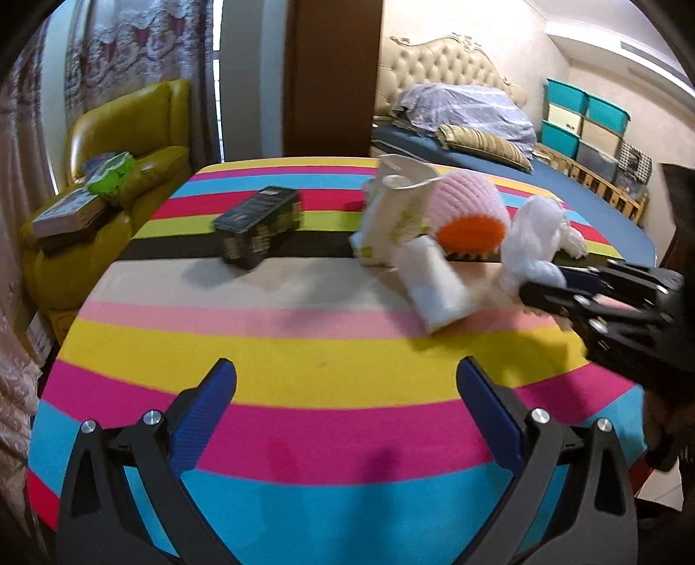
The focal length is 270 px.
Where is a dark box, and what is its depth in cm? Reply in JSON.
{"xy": [256, 224], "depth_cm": 20.9}
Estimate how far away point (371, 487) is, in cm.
10.6
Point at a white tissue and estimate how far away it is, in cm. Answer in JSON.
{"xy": [442, 299], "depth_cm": 17.0}
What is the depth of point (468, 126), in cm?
144.7
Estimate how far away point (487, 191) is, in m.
0.219
